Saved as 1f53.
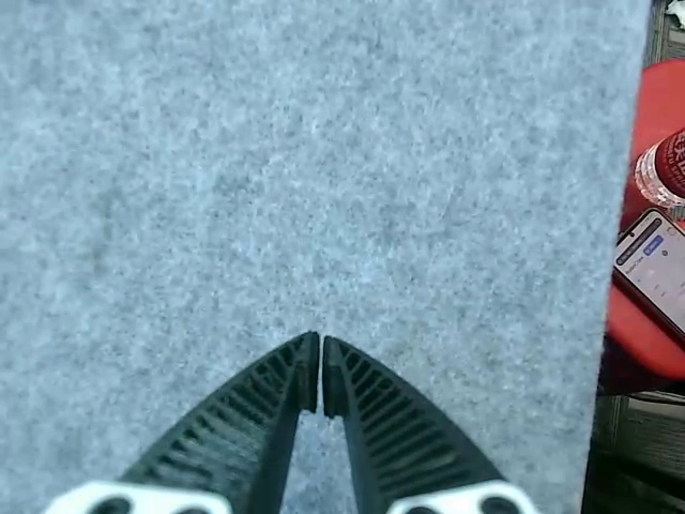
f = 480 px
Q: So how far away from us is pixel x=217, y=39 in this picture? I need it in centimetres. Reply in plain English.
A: The camera is 15.0cm from pixel x=217, y=39.
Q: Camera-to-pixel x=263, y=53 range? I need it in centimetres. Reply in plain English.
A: Its depth is about 14.9cm.
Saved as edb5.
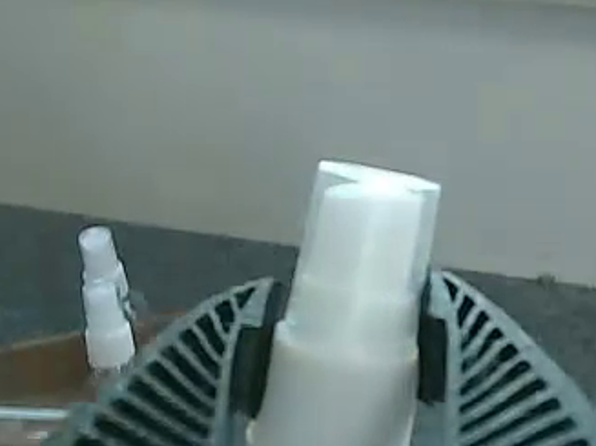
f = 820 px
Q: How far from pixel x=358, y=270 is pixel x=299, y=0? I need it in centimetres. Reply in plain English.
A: approx 46.5cm
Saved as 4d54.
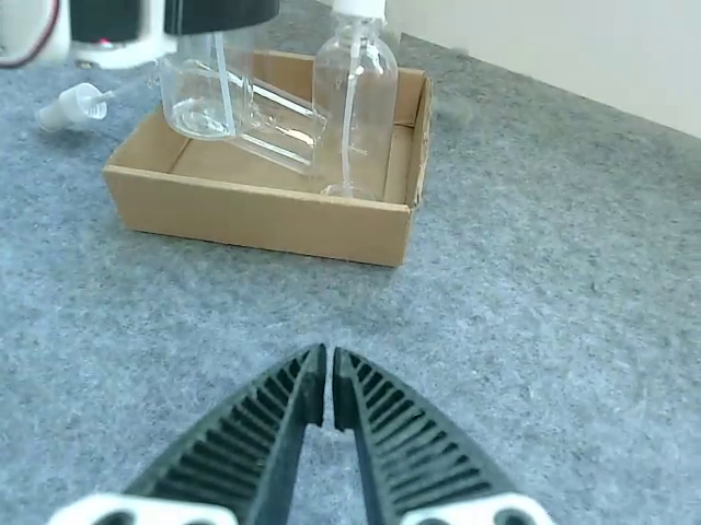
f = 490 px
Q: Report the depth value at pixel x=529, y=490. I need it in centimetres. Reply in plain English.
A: About 18.8cm from the camera.
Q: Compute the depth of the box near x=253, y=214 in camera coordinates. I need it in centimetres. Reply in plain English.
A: The box near x=253, y=214 sits about 24.1cm away.
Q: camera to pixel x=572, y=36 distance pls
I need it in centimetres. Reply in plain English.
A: Roughly 39.6cm.
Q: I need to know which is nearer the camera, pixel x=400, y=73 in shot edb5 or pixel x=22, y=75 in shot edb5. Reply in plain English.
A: The nearer one is pixel x=400, y=73 in shot edb5.
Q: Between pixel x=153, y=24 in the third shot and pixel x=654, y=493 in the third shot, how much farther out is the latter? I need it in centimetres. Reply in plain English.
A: Something like 3.2cm.
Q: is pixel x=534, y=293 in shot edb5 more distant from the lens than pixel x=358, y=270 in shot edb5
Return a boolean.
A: True
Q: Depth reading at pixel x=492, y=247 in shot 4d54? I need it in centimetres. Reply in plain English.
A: Its depth is about 27.9cm.
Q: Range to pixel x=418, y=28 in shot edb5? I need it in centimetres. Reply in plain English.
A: I'd say 54.1cm.
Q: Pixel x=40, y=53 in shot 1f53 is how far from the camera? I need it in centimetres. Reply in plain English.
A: Looks like 14.7cm.
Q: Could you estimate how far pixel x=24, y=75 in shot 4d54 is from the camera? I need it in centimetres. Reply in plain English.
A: It's roughly 37.4cm from the lens.
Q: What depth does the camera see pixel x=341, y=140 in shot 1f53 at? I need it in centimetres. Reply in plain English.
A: That's 14.5cm.
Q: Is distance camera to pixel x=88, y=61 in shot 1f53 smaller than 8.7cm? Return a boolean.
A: False
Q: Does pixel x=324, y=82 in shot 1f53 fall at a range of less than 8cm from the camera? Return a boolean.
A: False
